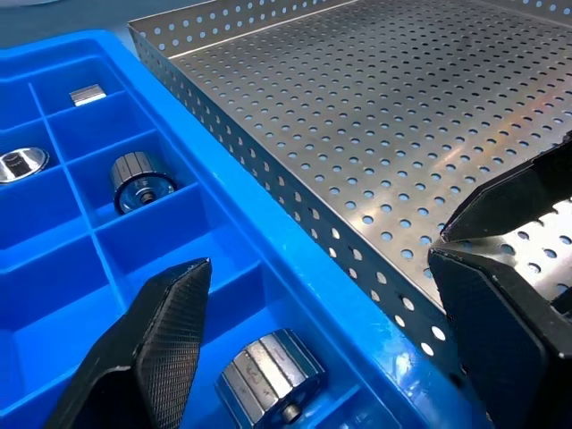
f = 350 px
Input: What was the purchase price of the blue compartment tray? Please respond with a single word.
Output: Unknown
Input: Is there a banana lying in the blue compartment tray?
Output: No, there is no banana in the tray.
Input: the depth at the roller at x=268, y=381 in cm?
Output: 10.8
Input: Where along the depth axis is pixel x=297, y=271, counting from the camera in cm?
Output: 11.5
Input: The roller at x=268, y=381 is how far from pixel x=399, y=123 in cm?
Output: 23.5
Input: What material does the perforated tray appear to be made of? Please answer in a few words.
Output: Shiny metal, possibly steel
